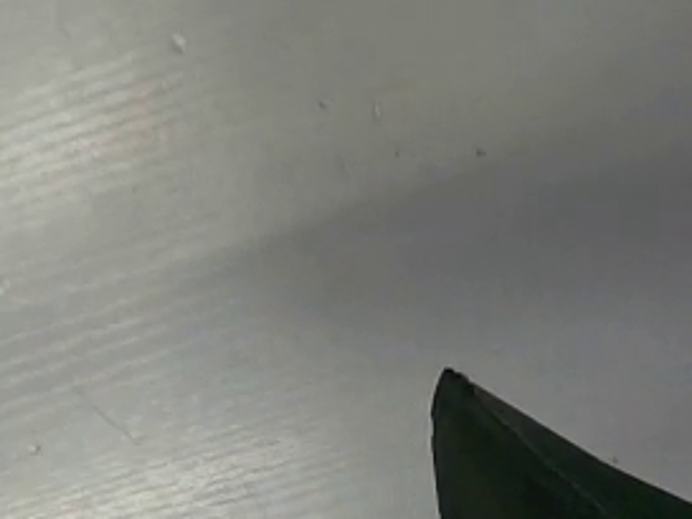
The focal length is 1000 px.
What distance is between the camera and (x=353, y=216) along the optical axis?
0.21 m

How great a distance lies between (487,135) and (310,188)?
0.123 ft

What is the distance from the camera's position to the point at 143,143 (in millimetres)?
212

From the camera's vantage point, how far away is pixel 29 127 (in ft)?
0.70

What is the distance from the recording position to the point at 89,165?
21.4 centimetres

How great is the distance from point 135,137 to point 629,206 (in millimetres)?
102

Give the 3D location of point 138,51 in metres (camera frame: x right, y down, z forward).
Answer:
(-0.044, -0.044, 0.209)

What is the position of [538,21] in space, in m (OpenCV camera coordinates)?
(0.037, -0.047, 0.204)

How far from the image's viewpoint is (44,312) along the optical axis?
220 mm

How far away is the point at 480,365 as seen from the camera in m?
0.22

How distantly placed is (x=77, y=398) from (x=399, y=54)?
0.343 feet

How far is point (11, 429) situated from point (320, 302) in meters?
0.08

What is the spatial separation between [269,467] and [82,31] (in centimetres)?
10.4

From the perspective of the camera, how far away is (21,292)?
220mm

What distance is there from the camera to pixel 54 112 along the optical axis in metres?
0.21

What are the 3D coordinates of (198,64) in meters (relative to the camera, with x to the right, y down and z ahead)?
(-0.031, -0.041, 0.208)

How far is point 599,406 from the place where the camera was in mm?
217

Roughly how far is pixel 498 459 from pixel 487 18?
0.11m
